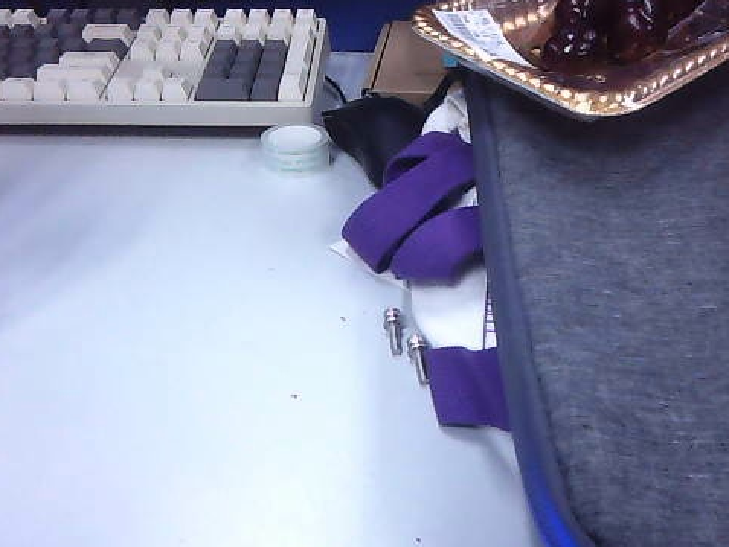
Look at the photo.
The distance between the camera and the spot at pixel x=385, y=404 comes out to 11.4 inches.
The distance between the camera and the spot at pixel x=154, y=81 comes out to 19.8 inches.
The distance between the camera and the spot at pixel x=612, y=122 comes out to 13.0 inches.
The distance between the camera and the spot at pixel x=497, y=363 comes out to 9.2 inches.
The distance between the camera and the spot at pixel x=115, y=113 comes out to 19.6 inches.
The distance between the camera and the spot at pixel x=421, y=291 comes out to 12.5 inches.
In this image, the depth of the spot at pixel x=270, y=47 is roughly 21.1 inches.
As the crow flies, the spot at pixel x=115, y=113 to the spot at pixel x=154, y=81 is 1.4 inches.
